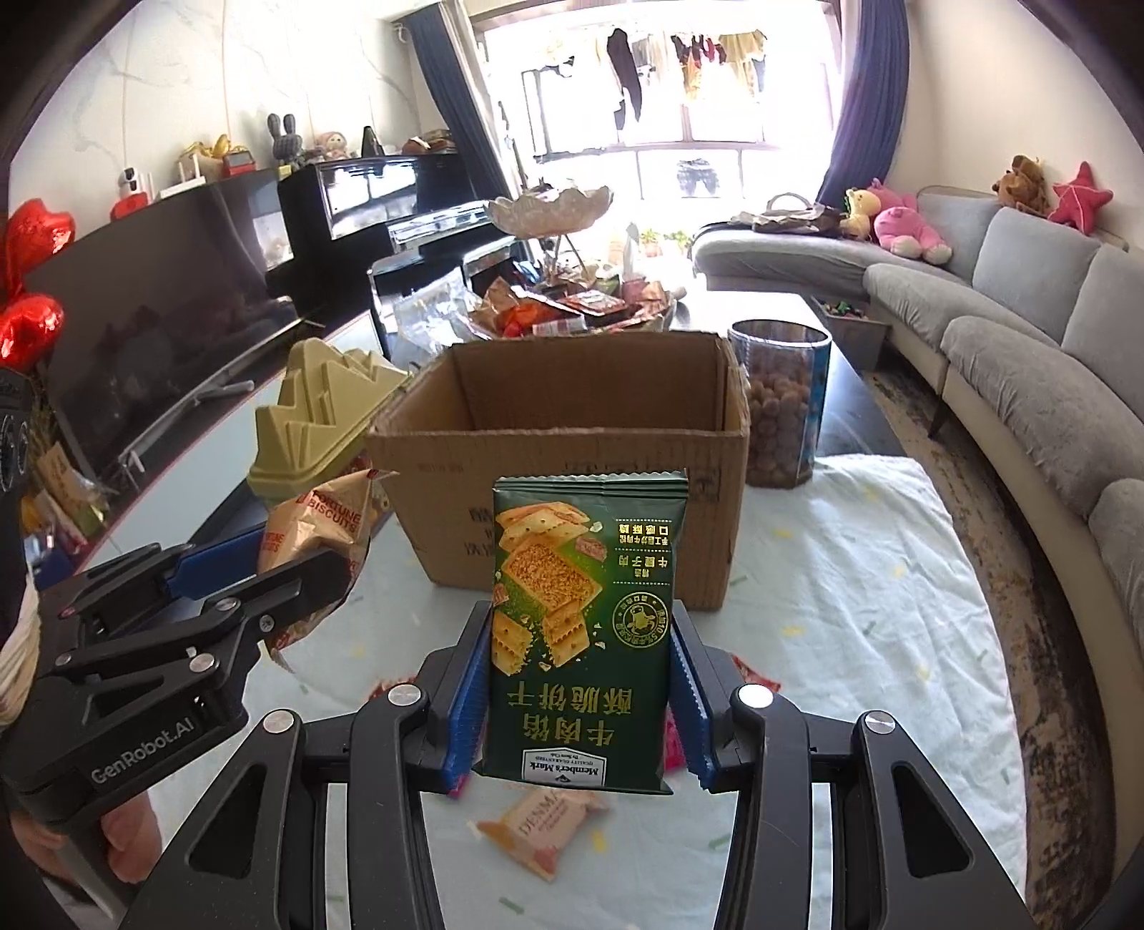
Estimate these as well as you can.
Determine the physical width of the green cracker pack. (in m) Answer in JSON. Answer: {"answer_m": 0.043}
What distance is the green cracker pack from the camera at in m? Answer in JSON. Answer: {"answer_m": 0.110}
